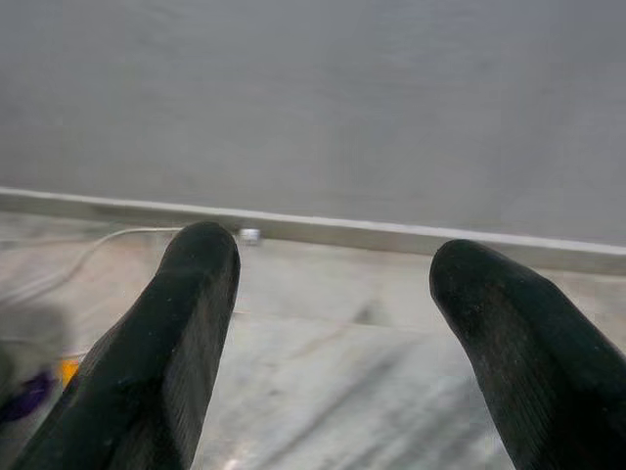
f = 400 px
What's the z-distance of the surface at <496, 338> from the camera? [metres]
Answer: Its depth is about 0.076 m.
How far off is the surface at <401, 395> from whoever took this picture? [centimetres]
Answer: The surface at <401, 395> sits about 74.1 cm away.
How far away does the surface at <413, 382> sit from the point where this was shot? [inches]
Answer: 29.7 in.
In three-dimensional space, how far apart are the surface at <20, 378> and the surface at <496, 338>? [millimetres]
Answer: That's roughly 940 mm.
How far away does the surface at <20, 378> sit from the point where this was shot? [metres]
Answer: 0.762 m.
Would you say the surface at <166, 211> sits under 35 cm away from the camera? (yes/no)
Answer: no
